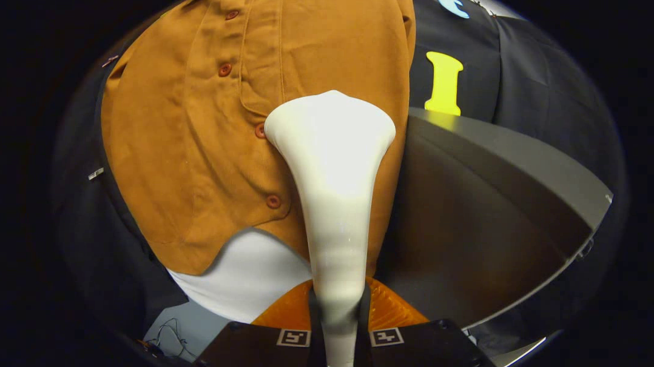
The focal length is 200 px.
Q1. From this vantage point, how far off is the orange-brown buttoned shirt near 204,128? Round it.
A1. Around 16 cm

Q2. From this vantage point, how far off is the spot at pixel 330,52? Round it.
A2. Around 14 cm

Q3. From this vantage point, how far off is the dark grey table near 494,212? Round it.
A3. Around 6 cm

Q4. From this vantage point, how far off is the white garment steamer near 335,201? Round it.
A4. Around 11 cm

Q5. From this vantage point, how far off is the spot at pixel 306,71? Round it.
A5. Around 15 cm

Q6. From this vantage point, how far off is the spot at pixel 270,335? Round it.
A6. Around 6 cm

